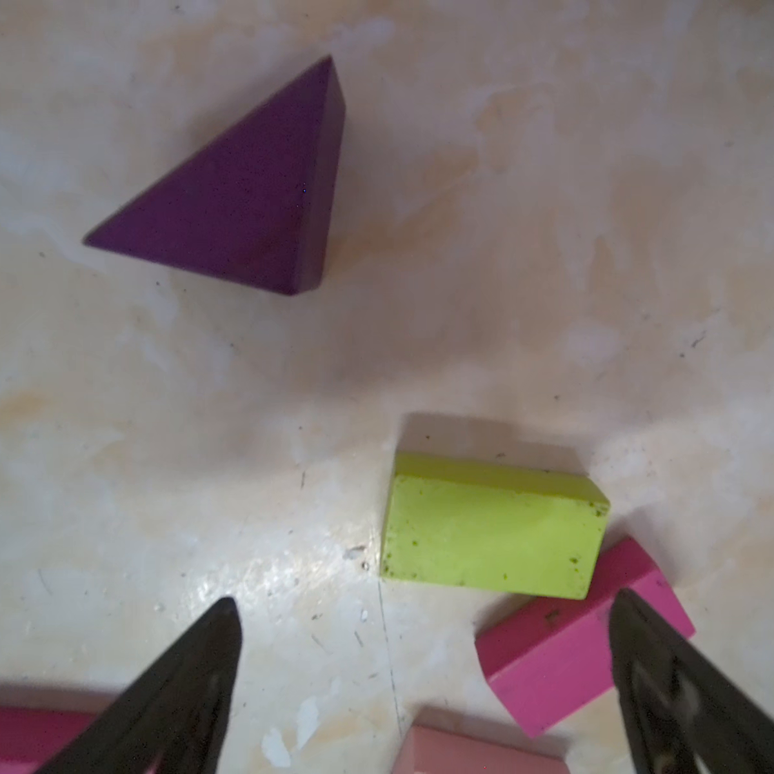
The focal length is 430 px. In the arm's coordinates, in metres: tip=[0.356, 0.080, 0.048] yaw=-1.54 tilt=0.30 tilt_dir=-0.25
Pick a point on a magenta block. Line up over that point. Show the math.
Magenta block: at (566, 663)
Where the gripper would land: (410, 563)
Gap right in the image ≈ 0.048 m
Gap up in the image ≈ -0.034 m
Image right, in the arm's axes = (cos(yaw), sin(yaw)) = (cos(-1.54), sin(-1.54)) = (0.031, -1.000)
Image up, in the arm's axes = (-sin(yaw), cos(yaw)) = (1.000, 0.031)
Move = gap right × image right + gap up × image up = 0.048 × (0.031, -1.000) + (-0.034) × (1.000, 0.031) = (-0.033, -0.049) m
New position = tip + move = (0.356, 0.080) + (-0.033, -0.049) = (0.323, 0.031) m
Length of the move = √((-0.033)² + (-0.049)²) = 0.059 m
Already lined up (within 0.02 m)? 0.059 ≥ 0.02, so no
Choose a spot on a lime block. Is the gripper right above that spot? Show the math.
Lime block: at (493, 528)
Where the gripper would land: (410, 563)
Gap right in the image ≈ 0.023 m
Gap up in the image ≈ 0.009 m
Image right, in the arm's axes = (cos(yaw), sin(yaw)) = (cos(-1.54), sin(-1.54)) = (0.031, -1.000)
Image up, in the arm's axes = (-sin(yaw), cos(yaw)) = (1.000, 0.031)
Move = gap right × image right + gap up × image up = 0.023 × (0.031, -1.000) + 0.009 × (1.000, 0.031) = (0.010, -0.023) m
New position = tip + move = (0.356, 0.080) + (0.010, -0.023) = (0.366, 0.057) m
Length of the move = √(0.010² + (-0.023)²) = 0.025 m
Lined up (within 0.02 m)? 0.025 ≥ 0.02, so no
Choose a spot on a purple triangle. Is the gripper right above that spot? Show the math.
Purple triangle: at (243, 195)
Where the gripper would land: (410, 563)
Gap right in the image ≈ -0.034 m
Gap up in the image ≈ 0.085 m
Image right, in the arm's axes = (cos(yaw), sin(yaw)) = (cos(-1.54), sin(-1.54)) = (0.031, -1.000)
Image up, in the arm's axes = (-sin(yaw), cos(yaw)) = (1.000, 0.031)
Move = gap right × image right + gap up × image up = -0.034 × (0.031, -1.000) + 0.085 × (1.000, 0.031) = (0.084, 0.037) m
New position = tip + move = (0.356, 0.080) + (0.084, 0.037) = (0.440, 0.117) m
Length of the move = √(0.084² + 0.037²) = 0.092 m
Lined up (within 0.02 m)? 0.092 ≥ 0.02, so no
